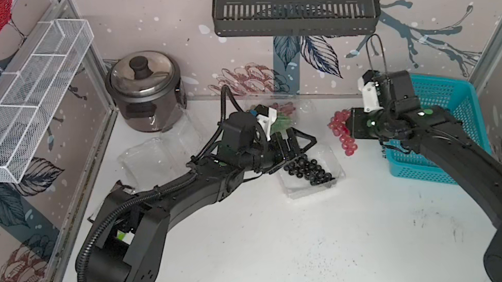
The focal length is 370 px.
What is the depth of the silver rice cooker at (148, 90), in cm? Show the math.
Opposite edges: (114, 100), (182, 81)
Physical size ≈ 18.9 cm
Size in pixels = sqrt((182 - 114)^2 + (100 - 81)^2) = 71 px
Distance = focal length * physical size / size in pixels = 370 * 18.9 / 71 = 98.5 cm
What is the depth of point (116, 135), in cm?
115.5
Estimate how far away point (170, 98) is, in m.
1.080
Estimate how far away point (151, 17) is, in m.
1.067
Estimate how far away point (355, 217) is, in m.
0.960
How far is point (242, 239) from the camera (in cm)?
93.2
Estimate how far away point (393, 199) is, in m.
1.006
